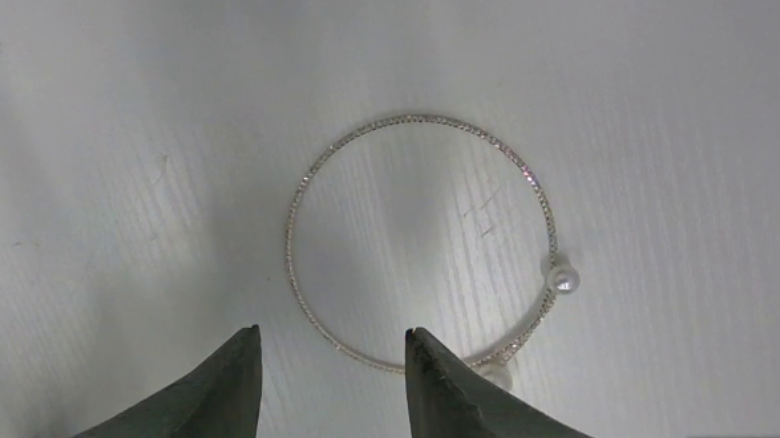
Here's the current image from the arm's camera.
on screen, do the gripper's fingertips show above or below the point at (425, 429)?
above
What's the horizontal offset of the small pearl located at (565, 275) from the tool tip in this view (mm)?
right by 88
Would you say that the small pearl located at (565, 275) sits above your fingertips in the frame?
yes
